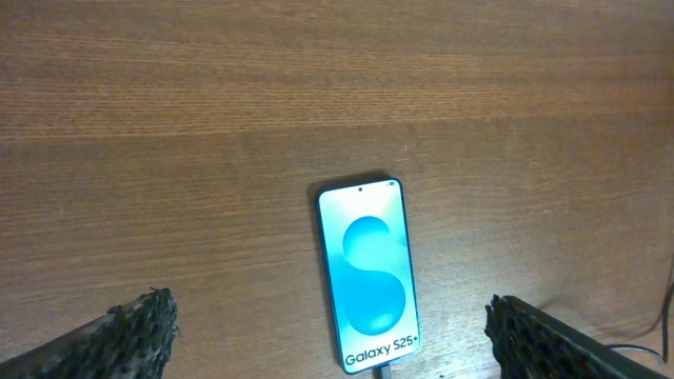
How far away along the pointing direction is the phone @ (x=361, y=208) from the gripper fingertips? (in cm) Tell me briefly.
About 17.7 centimeters along the axis.
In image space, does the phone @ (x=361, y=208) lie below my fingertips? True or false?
False.
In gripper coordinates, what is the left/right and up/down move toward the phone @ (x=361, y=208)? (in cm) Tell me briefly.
Go 2.0 centimeters right and 6.7 centimeters down.
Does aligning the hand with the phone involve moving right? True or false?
True.
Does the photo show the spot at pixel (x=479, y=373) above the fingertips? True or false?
False.
